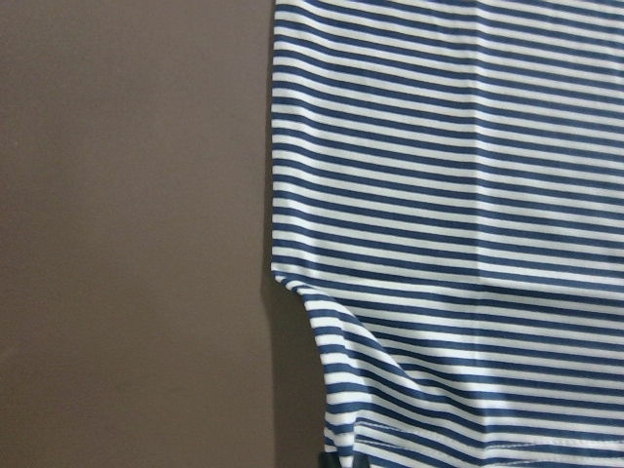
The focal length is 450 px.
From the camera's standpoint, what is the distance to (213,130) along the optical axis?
7.22 inches

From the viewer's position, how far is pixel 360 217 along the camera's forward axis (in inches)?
7.40

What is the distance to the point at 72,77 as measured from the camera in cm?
17.9

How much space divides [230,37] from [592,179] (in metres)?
0.17

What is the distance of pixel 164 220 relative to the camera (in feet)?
0.59

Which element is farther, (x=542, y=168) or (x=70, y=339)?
(x=542, y=168)

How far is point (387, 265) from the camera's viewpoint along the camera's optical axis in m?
0.19

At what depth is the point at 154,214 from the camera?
18.0 centimetres

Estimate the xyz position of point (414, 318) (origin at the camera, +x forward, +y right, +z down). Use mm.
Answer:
(187, 42, 34)

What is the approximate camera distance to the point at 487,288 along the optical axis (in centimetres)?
19.1

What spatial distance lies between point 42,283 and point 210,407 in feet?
0.26

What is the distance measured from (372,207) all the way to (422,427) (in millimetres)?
93

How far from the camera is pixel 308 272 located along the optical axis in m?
0.18

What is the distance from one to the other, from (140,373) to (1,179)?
3.64 inches

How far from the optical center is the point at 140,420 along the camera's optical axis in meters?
0.17

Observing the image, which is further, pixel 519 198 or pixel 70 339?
pixel 519 198

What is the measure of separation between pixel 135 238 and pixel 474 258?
139 millimetres

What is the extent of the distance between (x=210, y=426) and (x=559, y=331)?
5.92 inches

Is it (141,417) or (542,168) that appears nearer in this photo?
(141,417)

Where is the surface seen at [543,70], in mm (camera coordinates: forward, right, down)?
(200, 102, -73)

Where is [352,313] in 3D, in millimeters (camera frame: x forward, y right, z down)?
(185, 16, 31)
